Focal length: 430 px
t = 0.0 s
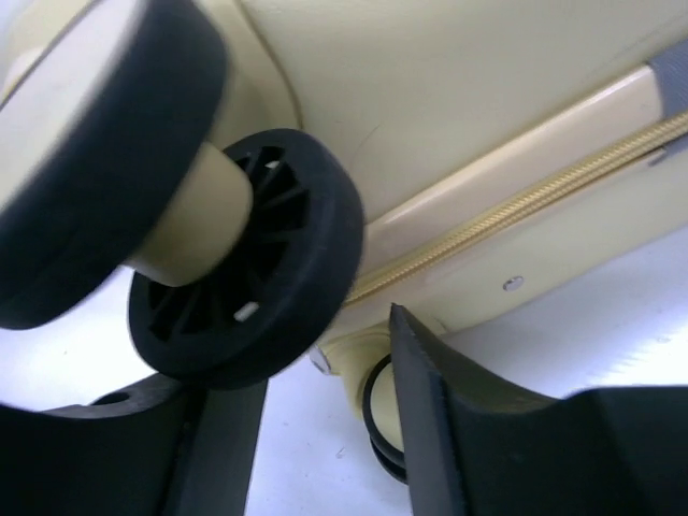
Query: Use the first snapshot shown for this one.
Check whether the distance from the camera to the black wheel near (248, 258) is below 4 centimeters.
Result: nope
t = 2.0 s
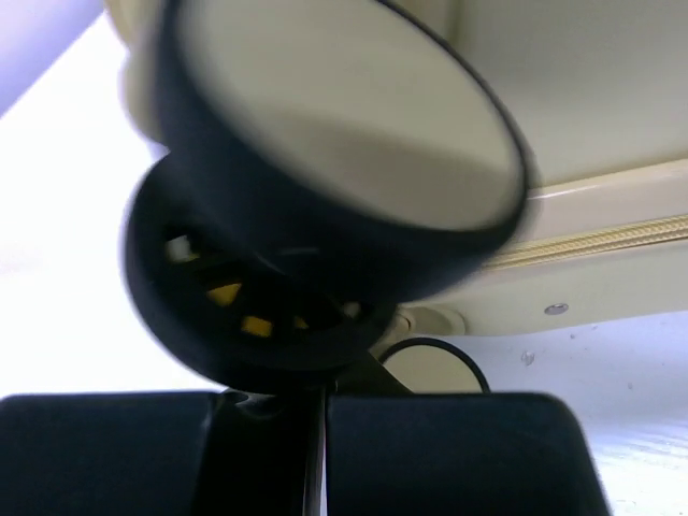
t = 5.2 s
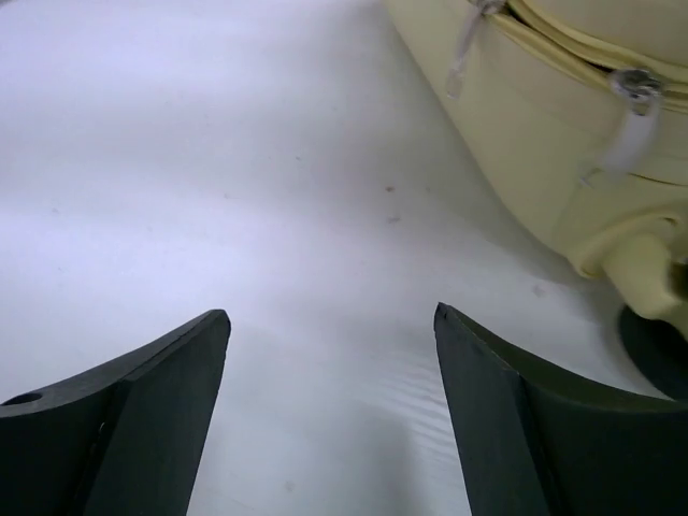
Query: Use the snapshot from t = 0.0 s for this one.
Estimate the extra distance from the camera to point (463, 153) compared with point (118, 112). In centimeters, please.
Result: 6.4 centimeters
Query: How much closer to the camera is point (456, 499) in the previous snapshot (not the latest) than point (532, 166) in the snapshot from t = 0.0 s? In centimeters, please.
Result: 10.2 centimeters
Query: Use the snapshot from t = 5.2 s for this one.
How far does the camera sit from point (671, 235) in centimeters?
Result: 18.0 centimeters
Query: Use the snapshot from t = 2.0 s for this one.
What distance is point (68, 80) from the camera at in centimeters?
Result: 53.5 centimeters
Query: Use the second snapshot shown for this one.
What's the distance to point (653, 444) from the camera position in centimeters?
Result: 18.2 centimeters
